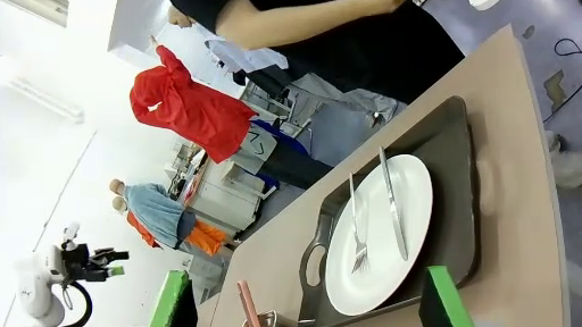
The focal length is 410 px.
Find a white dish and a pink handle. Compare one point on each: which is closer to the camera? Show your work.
White dish: at (357, 292), depth ~ 58.3 cm
Pink handle: at (254, 325), depth ~ 75.8 cm
Comparison: 58.3 < 75.8
Closer to the camera: white dish
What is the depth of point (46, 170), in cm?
426.4
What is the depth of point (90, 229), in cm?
438.4
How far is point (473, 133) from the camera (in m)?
0.54
